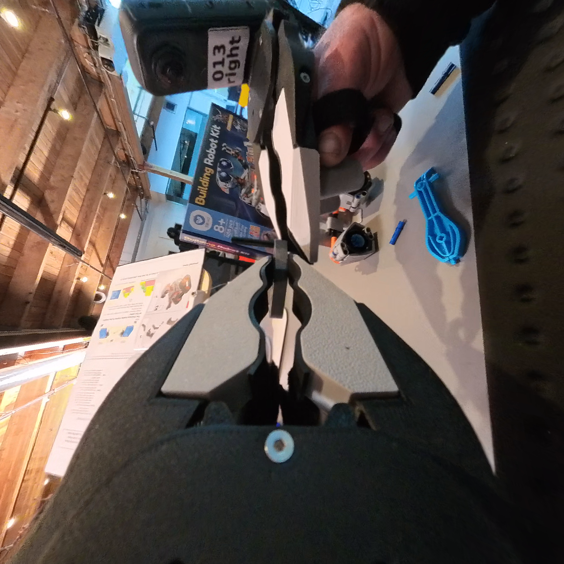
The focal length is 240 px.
Q1. What distance is point <78, 270> from the camera at?
a: 490.0 centimeters
b: 953.9 centimeters
A1. a

Q2. If you stretched a string from point <488, 126> straight to point <73, 248>, how long would it be?
a: 135.9 centimeters
b: 556.8 centimeters
c: 275.1 centimeters
A2. b

Q3. distance from camera to point <5, 100>?
a: 156.0 centimeters
b: 521.8 centimeters
c: 285.3 centimeters
A3. c

